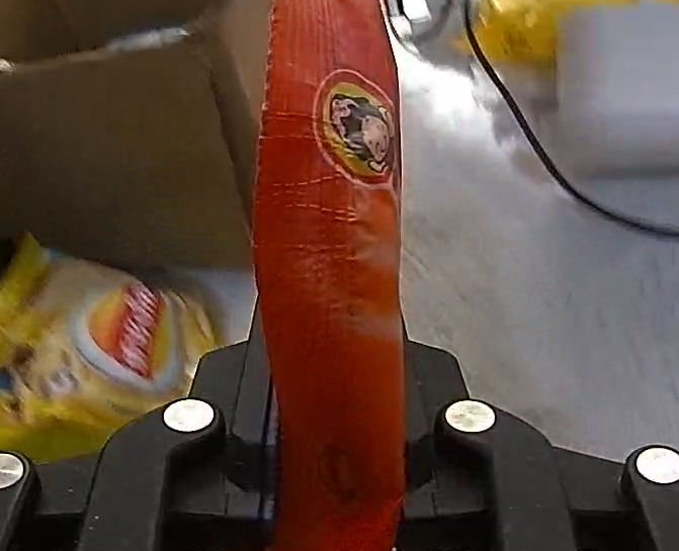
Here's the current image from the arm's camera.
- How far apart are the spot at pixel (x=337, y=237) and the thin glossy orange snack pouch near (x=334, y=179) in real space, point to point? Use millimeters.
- 7 millimeters
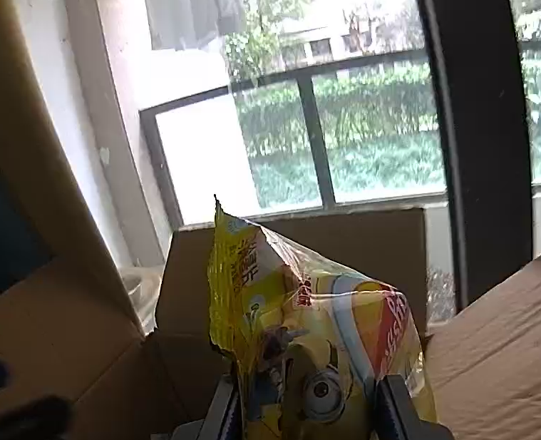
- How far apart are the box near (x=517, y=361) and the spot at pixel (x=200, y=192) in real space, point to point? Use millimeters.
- 1923 millimeters
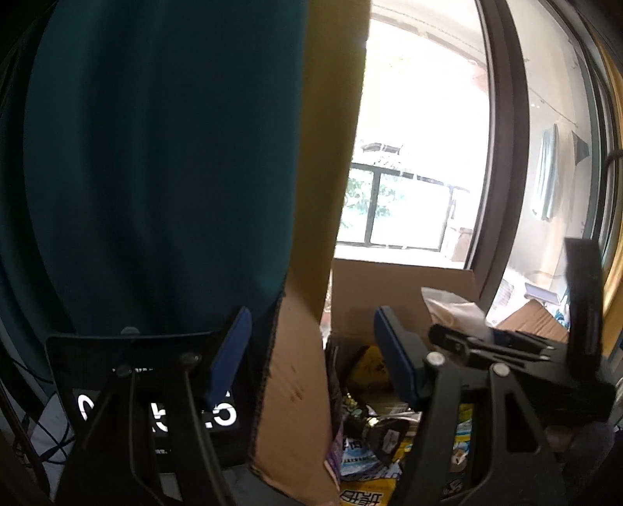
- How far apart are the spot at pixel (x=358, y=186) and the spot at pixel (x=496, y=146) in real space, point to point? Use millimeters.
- 1446 millimeters
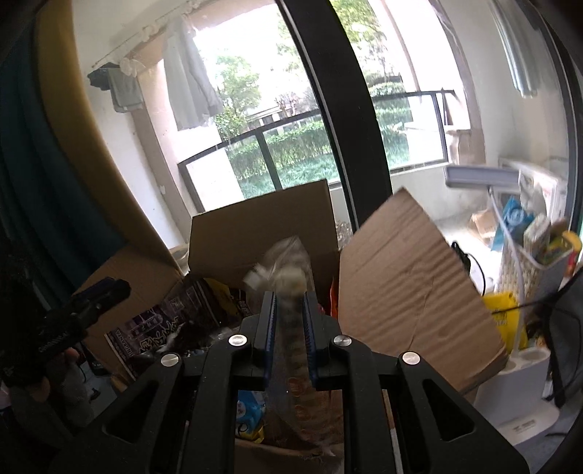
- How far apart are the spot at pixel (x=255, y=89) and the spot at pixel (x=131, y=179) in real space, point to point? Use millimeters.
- 1169 millimeters
